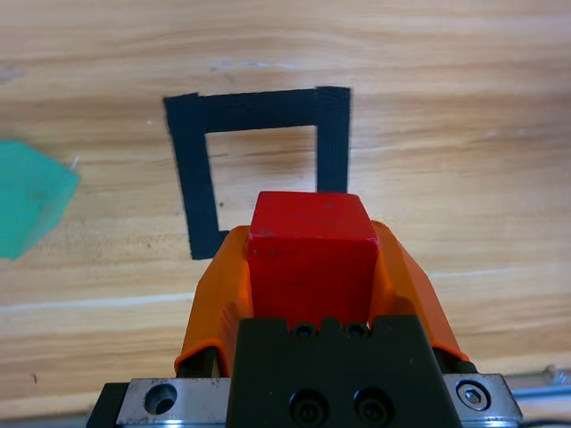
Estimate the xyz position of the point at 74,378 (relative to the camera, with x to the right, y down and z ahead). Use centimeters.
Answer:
(-16.5, 12.7, 27.2)

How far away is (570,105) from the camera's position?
204mm

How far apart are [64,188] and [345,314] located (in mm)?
163

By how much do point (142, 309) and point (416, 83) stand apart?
0.230 meters

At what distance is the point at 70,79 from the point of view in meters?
0.181

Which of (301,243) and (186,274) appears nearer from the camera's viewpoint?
(301,243)

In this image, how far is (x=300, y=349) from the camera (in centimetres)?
7.4

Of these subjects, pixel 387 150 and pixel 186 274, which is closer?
pixel 387 150

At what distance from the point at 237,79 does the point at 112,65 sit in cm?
6.4

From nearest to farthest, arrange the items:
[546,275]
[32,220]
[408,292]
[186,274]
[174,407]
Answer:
[174,407]
[408,292]
[32,220]
[186,274]
[546,275]

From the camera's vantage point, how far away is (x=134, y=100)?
18.8cm

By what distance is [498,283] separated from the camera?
0.258 meters

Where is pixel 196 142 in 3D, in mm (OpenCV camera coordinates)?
(-50, -42, 200)

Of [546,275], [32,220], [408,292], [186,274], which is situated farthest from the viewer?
[546,275]

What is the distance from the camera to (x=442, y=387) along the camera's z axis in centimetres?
6.5

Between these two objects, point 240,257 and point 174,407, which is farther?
point 240,257

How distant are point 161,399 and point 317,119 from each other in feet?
0.529

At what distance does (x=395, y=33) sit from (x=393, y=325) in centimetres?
16.1

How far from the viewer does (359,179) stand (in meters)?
0.216

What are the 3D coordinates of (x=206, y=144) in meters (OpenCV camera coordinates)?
(-0.045, -0.041, 0.201)

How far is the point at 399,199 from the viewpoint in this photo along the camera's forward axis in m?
0.223

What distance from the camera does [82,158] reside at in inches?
7.85

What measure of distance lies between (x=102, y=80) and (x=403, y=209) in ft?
0.625
